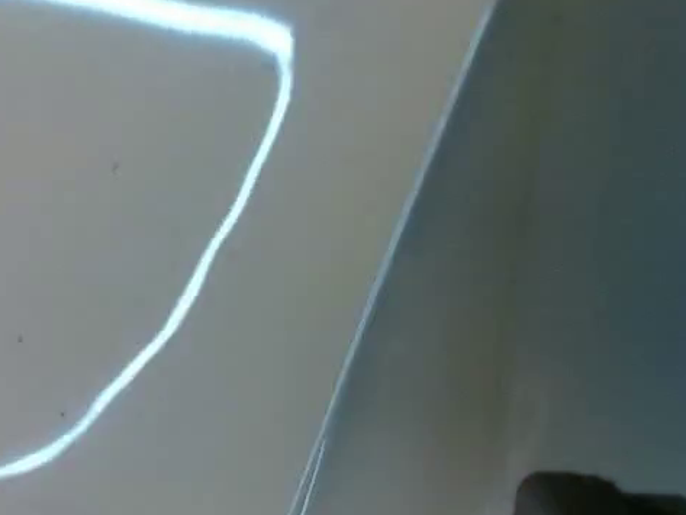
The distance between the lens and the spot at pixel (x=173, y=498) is 8.0 inches.
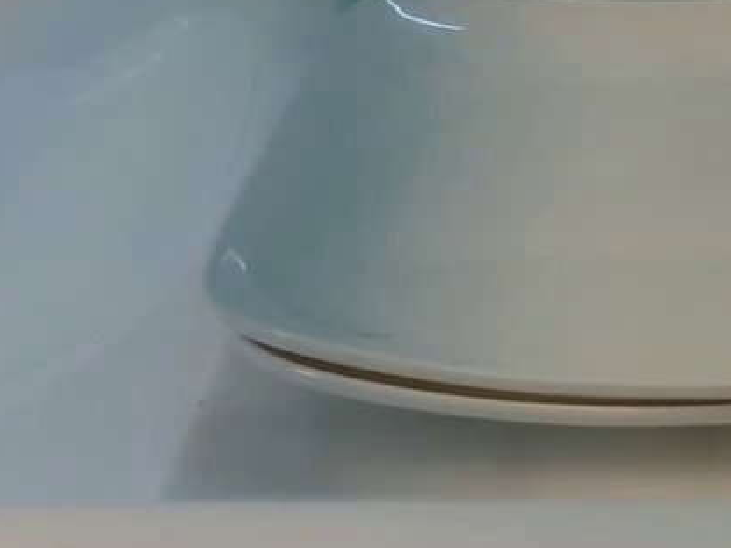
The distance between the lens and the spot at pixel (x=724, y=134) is 19.4 inches.
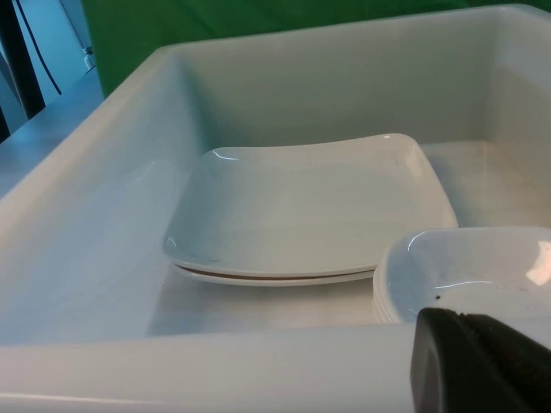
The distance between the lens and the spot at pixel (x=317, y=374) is 5.5 inches.
